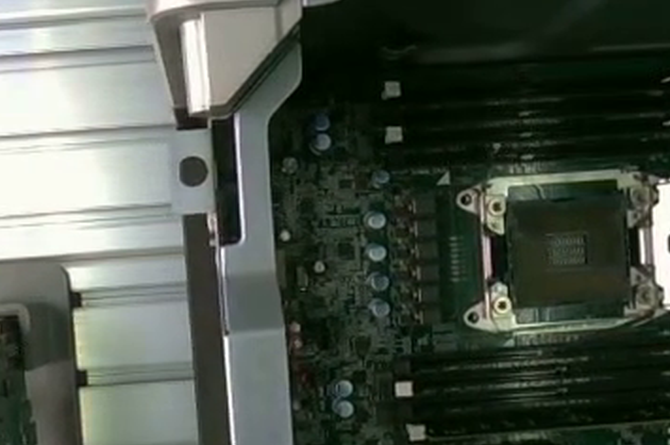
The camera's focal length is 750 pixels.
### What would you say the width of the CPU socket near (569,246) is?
roughly 8.1 centimetres

